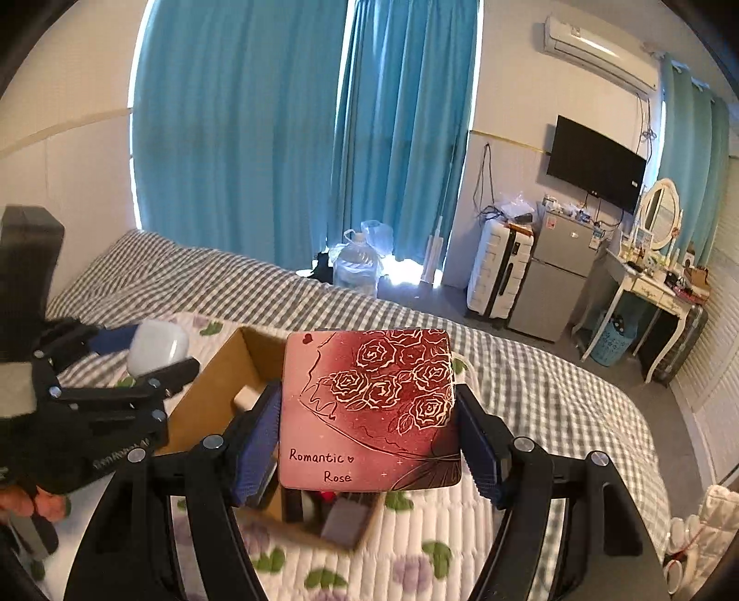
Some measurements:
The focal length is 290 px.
Range to the pink tin @ (x=369, y=408)? -> Roughly 0.3 feet from the viewpoint.
The spot at (x=428, y=89) and the spot at (x=606, y=384): which one is nearer to the camera? -> The spot at (x=606, y=384), by the look of it.
how far the pink tin @ (x=369, y=408) from the spot at (x=472, y=219) -> I'd say 6.6 feet.
Give the depth of the spot at (x=444, y=101) relative to the camera. -> Approximately 5.1 feet.
Looking at this photo, what's the depth of the spot at (x=472, y=219)? -> Close to 6.1 feet.
which is deeper the spot at (x=608, y=291) or the spot at (x=184, y=203) -> I'd go with the spot at (x=608, y=291).
What's the camera's distance to the spot at (x=422, y=198)? -> I'd estimate 6.5 feet.
Please compute the straight-line distance between the spot at (x=608, y=291) and the spot at (x=444, y=101). -> I get 5.7 feet.
